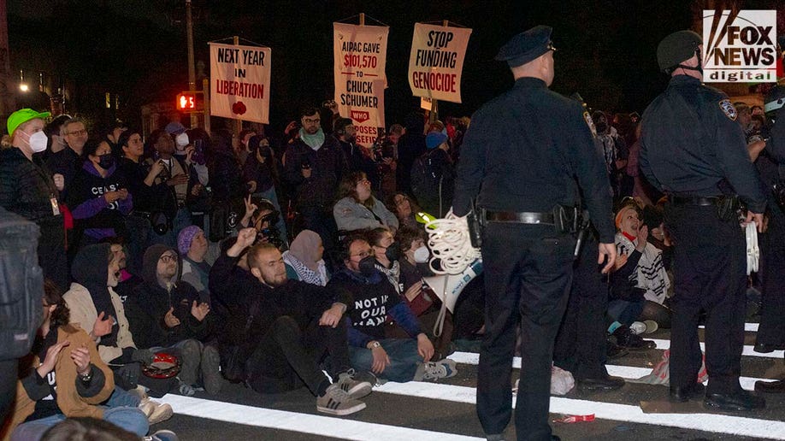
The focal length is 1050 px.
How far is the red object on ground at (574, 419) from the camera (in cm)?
646.9
